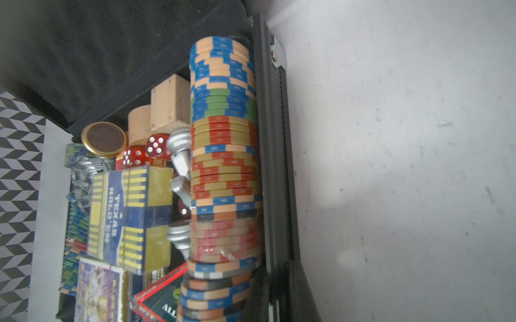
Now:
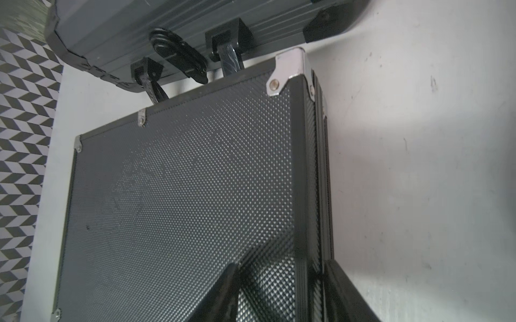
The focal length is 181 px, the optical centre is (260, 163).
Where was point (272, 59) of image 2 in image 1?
moved
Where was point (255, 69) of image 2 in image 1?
moved
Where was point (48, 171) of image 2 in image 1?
[40, 207]
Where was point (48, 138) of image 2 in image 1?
[38, 175]
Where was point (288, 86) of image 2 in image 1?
moved
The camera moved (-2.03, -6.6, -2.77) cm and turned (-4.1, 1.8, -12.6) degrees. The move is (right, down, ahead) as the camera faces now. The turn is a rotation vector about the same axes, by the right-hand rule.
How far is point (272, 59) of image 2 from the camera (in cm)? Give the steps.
Match in image 1: it moved, so can't triangulate
Depth: about 10.1 cm
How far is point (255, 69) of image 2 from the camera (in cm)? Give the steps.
Match in image 1: it moved, so can't triangulate
Depth: about 10.5 cm
